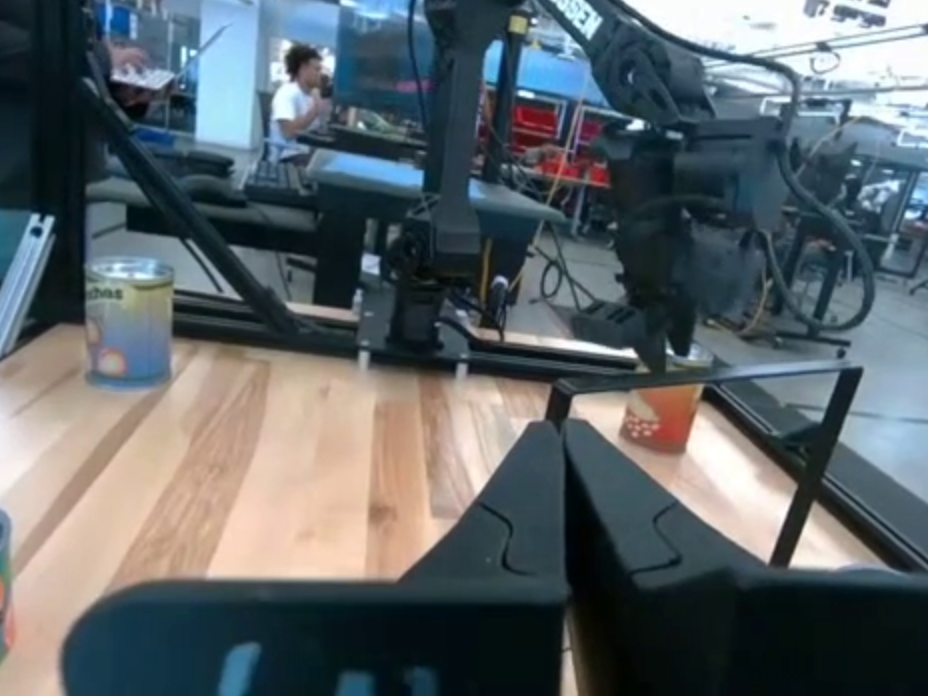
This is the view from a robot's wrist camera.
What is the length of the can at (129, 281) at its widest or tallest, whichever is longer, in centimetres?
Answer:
I make the can at (129, 281) about 11.1 cm.
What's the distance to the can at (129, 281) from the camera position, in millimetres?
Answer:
536 mm.
